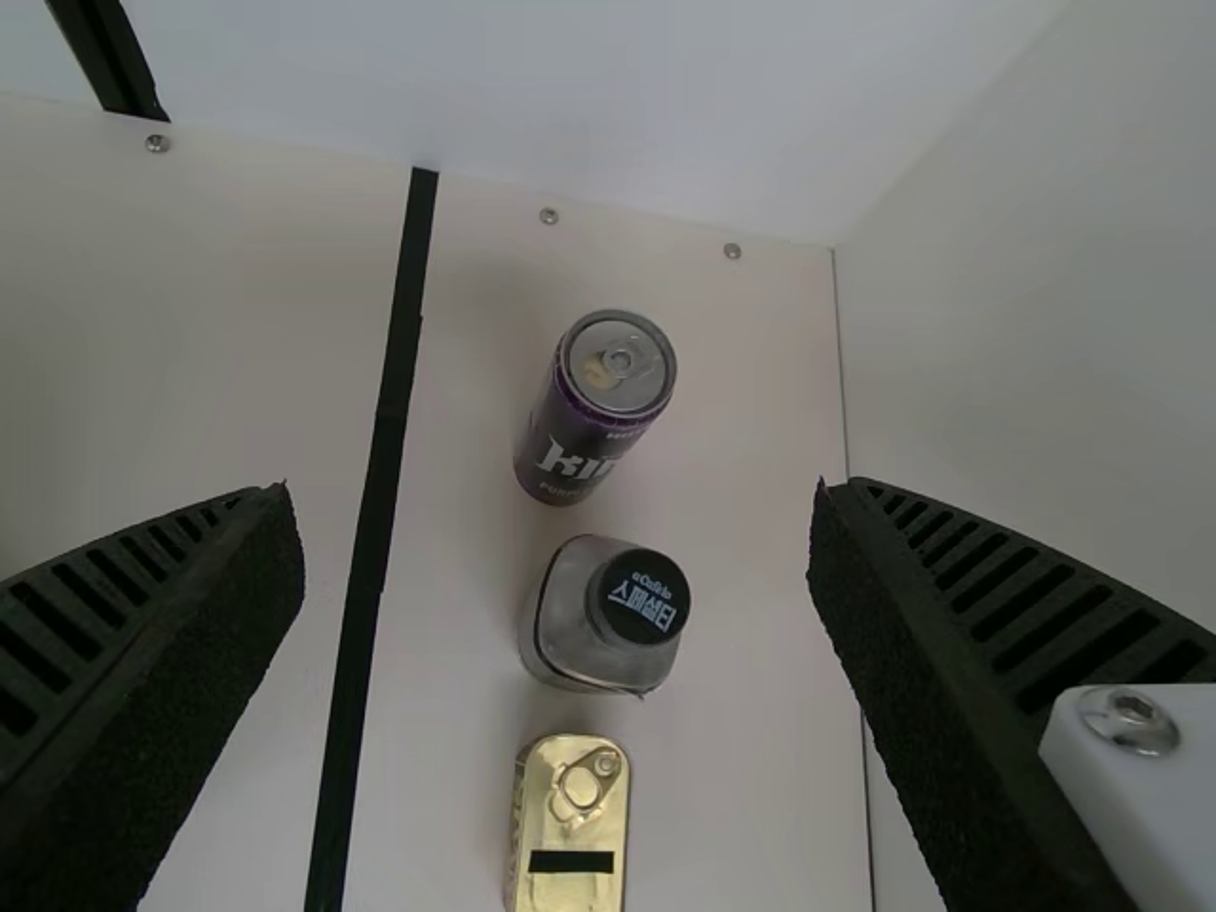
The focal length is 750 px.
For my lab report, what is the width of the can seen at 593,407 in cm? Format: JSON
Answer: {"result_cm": 5.2}
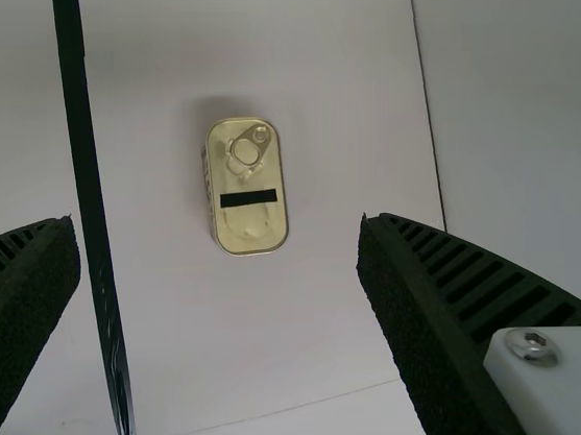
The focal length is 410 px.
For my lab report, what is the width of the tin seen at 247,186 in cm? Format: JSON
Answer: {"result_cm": 5.8}
